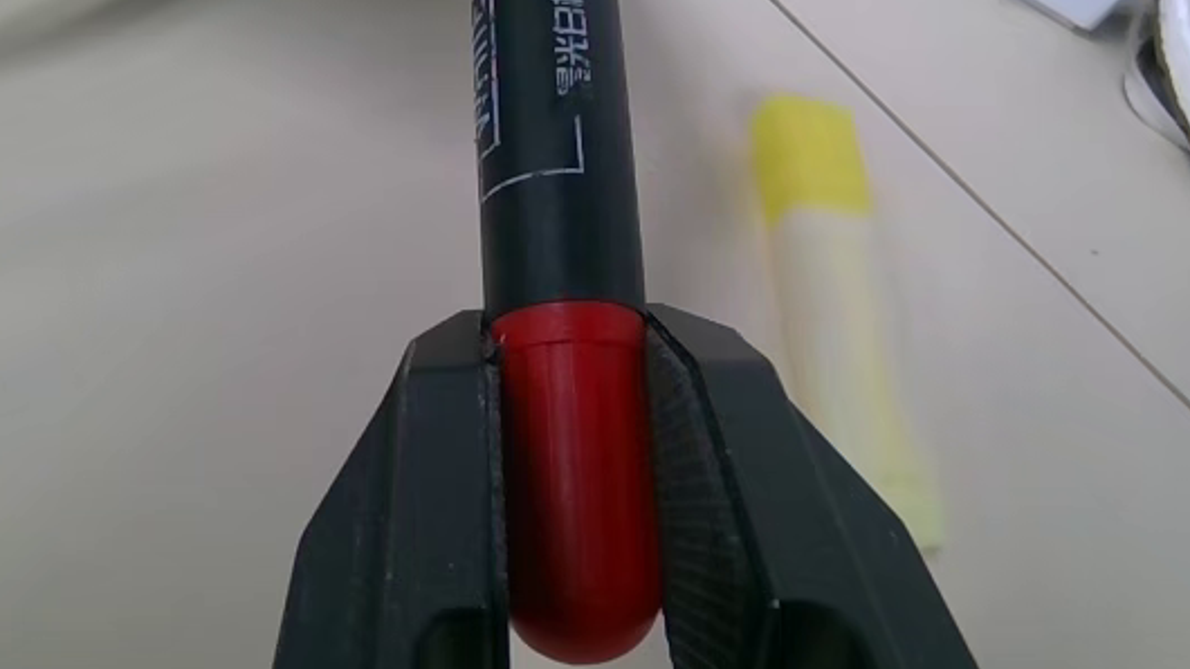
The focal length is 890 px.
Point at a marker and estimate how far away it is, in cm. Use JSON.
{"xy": [564, 286], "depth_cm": 8.9}
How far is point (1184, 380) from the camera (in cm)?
23.4
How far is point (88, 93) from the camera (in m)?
0.18
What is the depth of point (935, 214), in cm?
24.1
